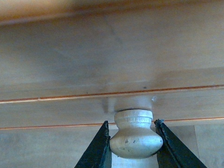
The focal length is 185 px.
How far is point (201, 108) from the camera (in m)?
0.090
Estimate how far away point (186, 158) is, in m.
0.070
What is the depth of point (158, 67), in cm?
5.5
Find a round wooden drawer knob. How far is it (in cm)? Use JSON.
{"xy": [136, 140], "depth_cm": 7.6}
